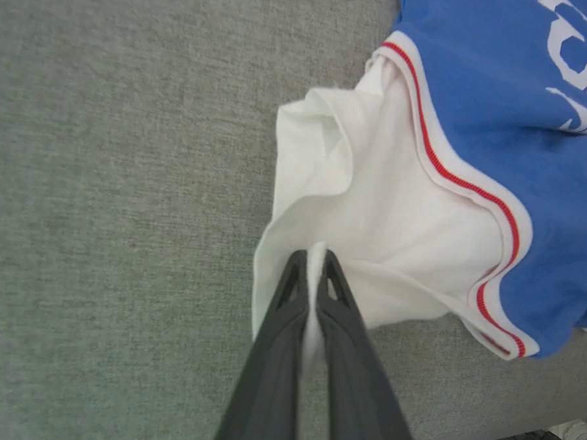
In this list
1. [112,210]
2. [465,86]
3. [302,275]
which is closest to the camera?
[302,275]

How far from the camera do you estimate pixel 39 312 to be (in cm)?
10.0

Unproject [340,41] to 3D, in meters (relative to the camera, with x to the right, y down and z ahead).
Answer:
(0.020, -0.078, 0.138)

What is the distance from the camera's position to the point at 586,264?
0.147 meters

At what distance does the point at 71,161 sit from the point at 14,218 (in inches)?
0.89

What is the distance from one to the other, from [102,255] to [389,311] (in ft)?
0.327

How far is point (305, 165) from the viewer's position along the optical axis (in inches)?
4.48

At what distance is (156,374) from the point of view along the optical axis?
0.109m

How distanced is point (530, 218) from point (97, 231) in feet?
0.515

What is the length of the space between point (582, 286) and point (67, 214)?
0.216 metres

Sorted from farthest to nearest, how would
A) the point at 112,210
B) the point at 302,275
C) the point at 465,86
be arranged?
the point at 465,86 → the point at 112,210 → the point at 302,275

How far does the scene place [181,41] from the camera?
0.119 metres

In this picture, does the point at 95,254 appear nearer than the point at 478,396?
Yes

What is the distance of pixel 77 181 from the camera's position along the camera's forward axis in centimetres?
10.6

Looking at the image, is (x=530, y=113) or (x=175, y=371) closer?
(x=175, y=371)

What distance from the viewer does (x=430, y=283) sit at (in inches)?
4.93

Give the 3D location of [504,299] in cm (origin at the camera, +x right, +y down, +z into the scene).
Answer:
(9.1, 3.5, 13.3)

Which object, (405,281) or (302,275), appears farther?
(405,281)

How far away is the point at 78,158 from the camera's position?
106 mm

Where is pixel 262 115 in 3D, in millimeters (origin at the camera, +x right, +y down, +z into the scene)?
(-12, -40, 124)

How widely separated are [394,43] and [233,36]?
0.065m

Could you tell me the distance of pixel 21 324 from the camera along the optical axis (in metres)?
0.098

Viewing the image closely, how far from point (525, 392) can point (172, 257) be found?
191 mm
